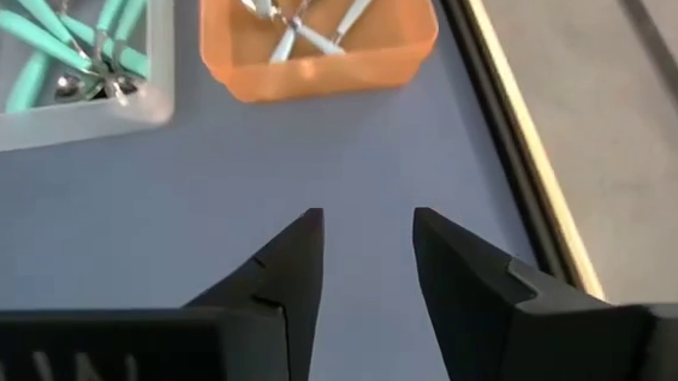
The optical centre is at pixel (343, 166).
(1) Compute the offset of the handle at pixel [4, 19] from the fingertips (where they meet when closed) in the camera frame, x right, y forward, z up, in cm.
Solution: (-31.8, 24.4, 15.1)
